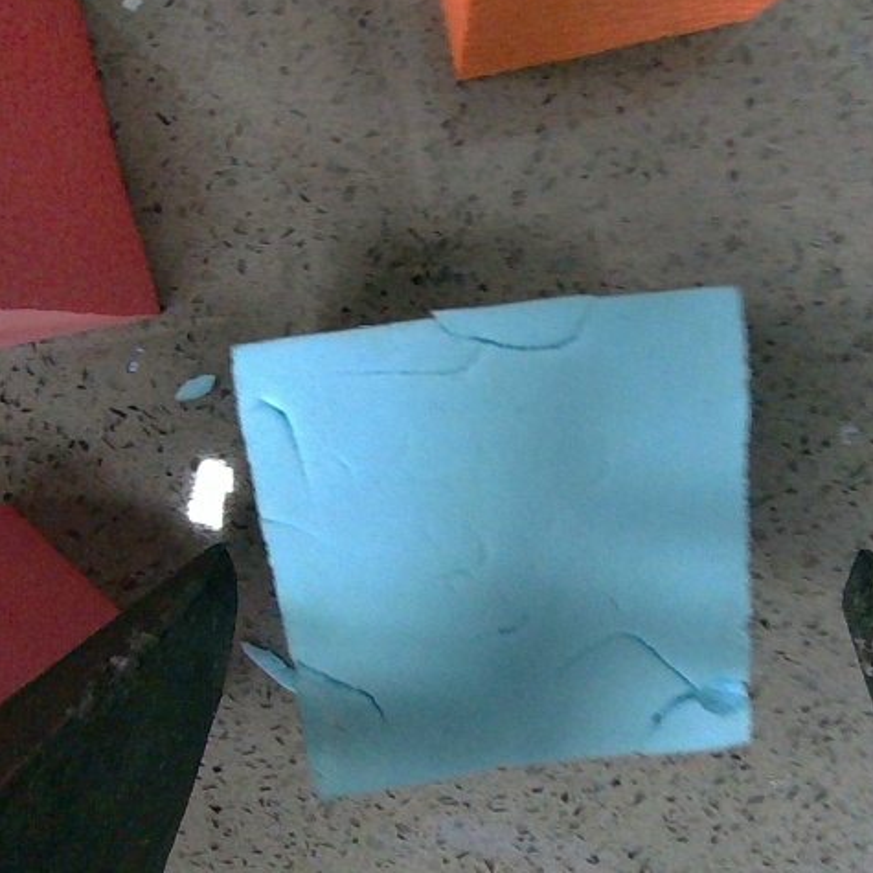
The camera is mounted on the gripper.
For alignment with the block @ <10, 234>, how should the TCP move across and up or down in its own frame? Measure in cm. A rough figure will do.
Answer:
7 to the left, then 4 up
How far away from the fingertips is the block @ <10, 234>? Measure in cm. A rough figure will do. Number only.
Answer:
8
